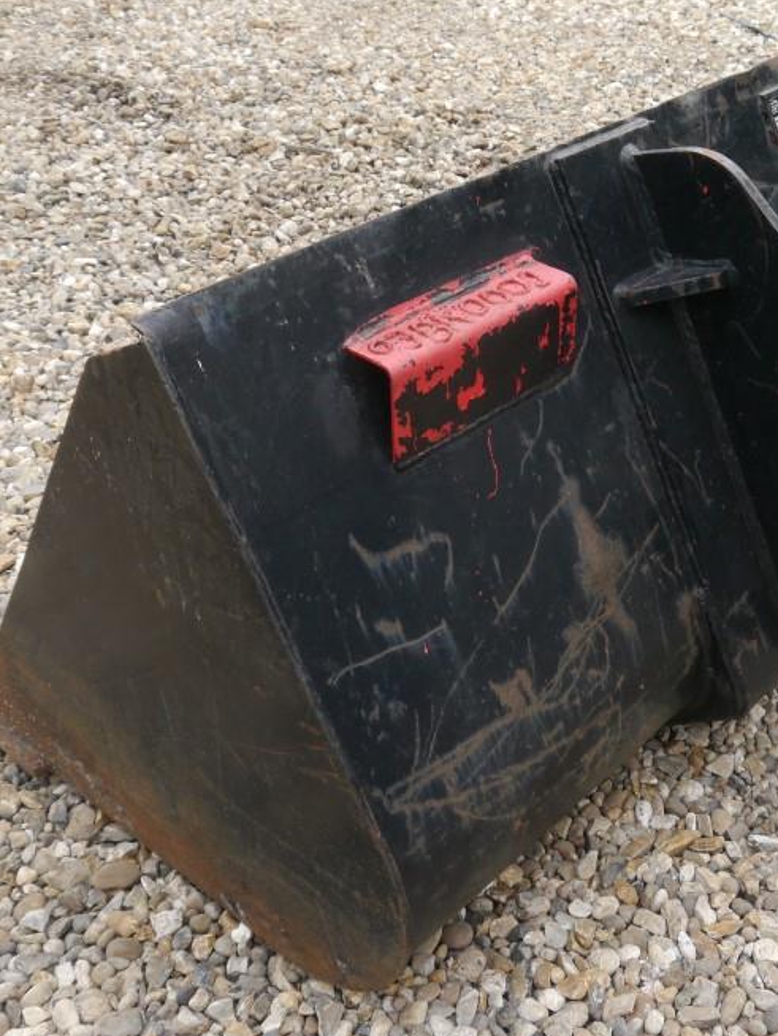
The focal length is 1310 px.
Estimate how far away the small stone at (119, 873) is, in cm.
159.0
